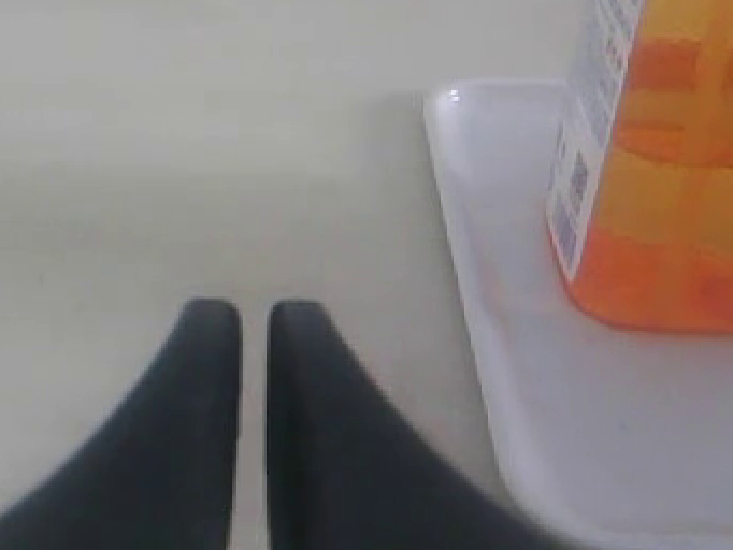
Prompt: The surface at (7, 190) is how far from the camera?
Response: about 43.4 cm

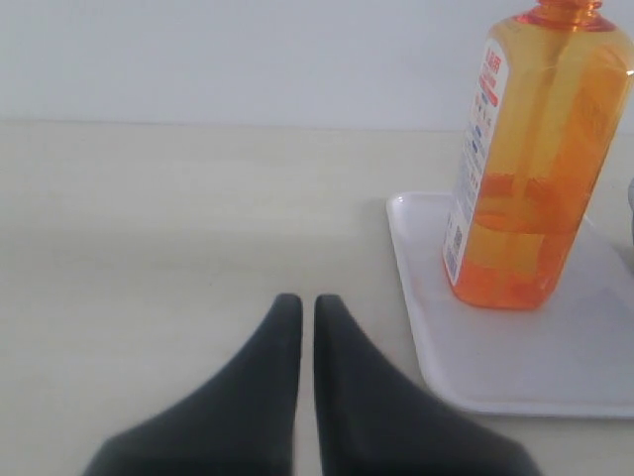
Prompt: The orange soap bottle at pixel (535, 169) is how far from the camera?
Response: about 32.5 cm

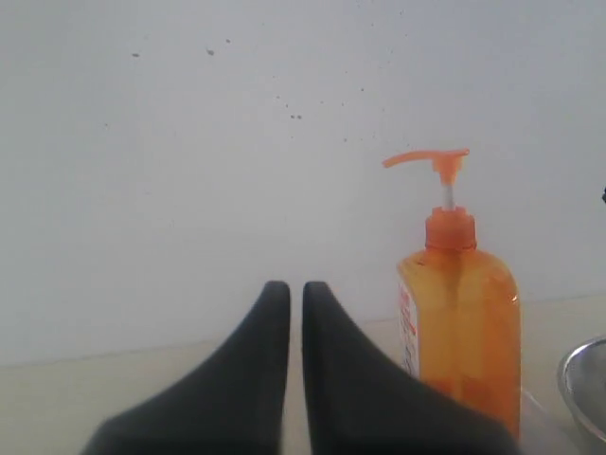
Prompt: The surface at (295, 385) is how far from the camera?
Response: about 10.3 cm

